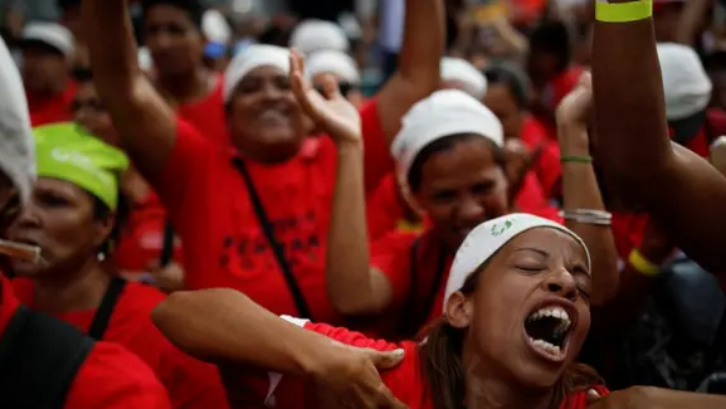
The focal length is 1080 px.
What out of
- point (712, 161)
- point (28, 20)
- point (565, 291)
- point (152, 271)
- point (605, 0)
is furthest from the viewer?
point (28, 20)

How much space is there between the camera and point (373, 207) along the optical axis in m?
4.89

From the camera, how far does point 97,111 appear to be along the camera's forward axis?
539 cm

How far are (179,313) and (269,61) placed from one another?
5.53 feet

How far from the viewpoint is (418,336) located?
2.95 metres

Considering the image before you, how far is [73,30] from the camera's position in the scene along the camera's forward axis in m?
8.73

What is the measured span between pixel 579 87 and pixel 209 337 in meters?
1.43

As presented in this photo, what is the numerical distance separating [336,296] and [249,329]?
0.72 metres

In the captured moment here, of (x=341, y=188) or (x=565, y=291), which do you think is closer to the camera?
(x=565, y=291)

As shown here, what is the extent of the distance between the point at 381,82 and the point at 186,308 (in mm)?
7281

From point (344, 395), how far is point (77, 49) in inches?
247

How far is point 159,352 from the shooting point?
319 centimetres

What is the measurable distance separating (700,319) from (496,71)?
10.3 feet

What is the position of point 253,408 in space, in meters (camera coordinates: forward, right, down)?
(2.92, -0.30, 0.55)

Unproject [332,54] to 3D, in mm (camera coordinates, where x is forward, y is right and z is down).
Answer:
(7693, -215, -1065)

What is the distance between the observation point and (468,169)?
133 inches

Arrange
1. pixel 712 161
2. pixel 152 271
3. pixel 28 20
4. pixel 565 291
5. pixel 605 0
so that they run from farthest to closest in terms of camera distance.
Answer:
pixel 28 20
pixel 152 271
pixel 712 161
pixel 565 291
pixel 605 0

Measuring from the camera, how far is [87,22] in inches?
141

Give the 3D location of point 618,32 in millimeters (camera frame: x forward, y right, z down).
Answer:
(2101, 498, -336)

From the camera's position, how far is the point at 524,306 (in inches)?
98.9

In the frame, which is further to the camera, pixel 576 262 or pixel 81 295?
pixel 81 295

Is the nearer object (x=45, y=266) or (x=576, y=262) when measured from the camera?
(x=576, y=262)

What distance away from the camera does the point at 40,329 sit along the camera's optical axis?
7.03 feet
